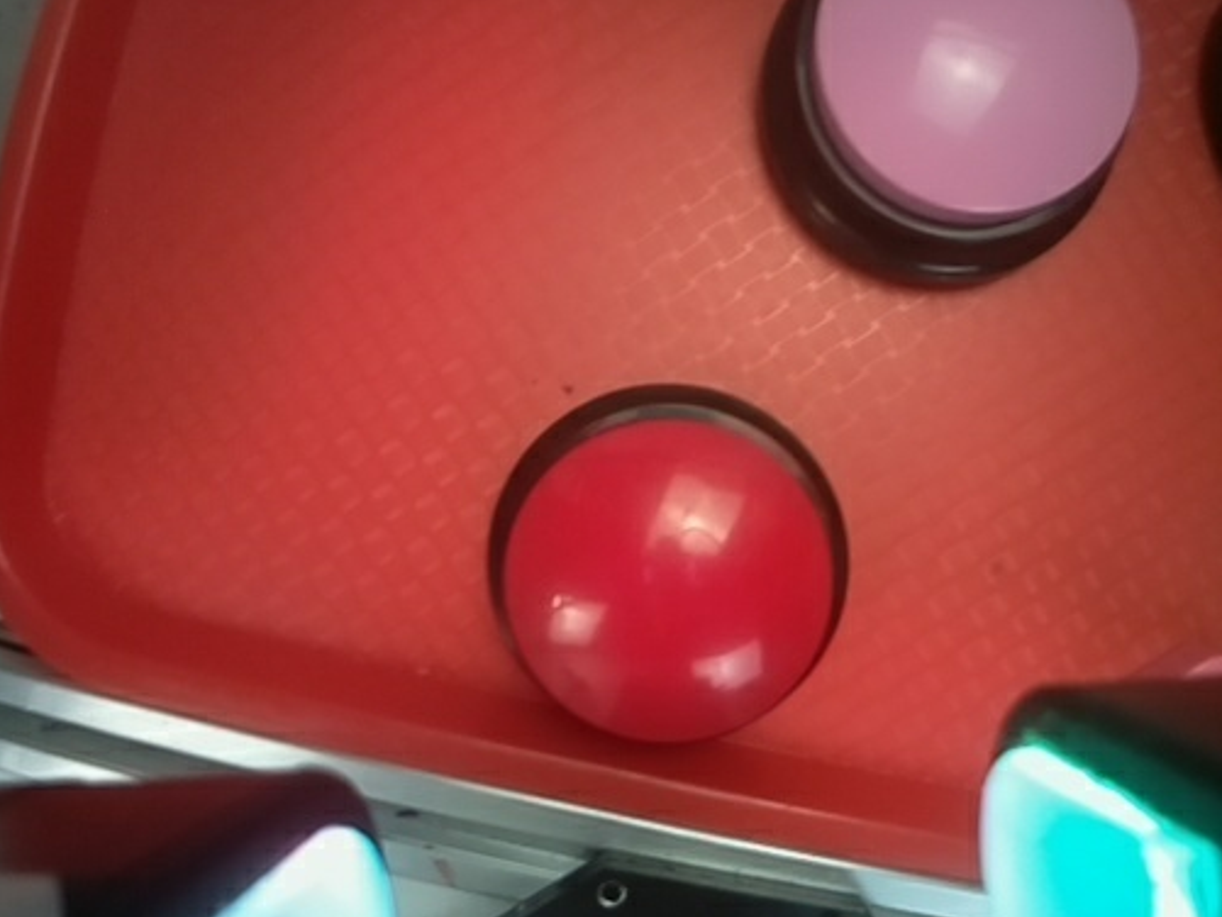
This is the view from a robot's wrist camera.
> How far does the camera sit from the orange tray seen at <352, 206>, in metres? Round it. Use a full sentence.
From where the picture was taken, the orange tray seen at <352, 206> is about 0.19 metres away.
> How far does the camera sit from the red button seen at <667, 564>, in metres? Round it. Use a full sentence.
From where the picture was taken, the red button seen at <667, 564> is about 0.17 metres away.
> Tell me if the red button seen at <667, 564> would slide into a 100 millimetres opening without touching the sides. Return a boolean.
True
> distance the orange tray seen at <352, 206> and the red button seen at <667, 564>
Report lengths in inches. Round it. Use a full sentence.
The real-world distance between the orange tray seen at <352, 206> and the red button seen at <667, 564> is approximately 5 inches.
